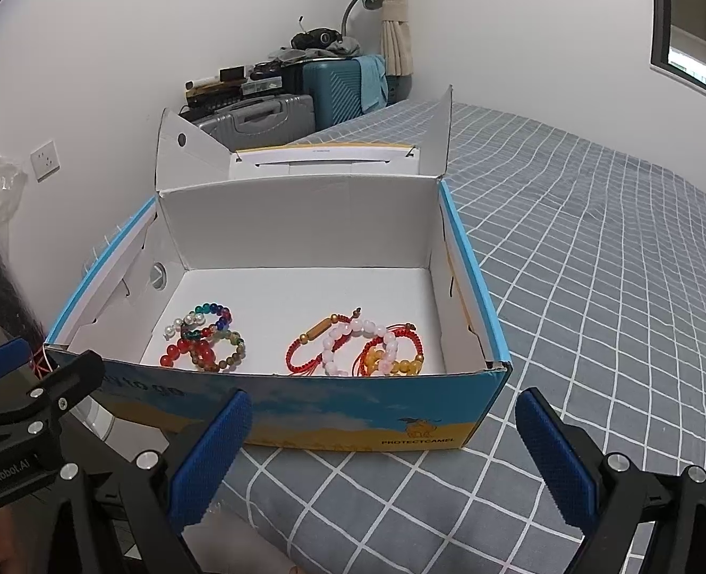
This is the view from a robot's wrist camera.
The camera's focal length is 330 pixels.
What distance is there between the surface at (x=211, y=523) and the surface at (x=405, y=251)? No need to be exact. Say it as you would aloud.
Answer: Seventy-six centimetres
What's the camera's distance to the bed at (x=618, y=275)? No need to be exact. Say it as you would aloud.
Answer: Thirty-nine centimetres
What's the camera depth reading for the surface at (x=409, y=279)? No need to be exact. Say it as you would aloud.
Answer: Thirty-seven centimetres
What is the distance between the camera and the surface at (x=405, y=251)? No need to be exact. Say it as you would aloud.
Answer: Thirty-seven centimetres
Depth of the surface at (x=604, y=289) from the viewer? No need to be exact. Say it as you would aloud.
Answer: Thirty-six centimetres
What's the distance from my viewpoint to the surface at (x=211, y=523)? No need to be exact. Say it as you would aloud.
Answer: Fifty-eight centimetres
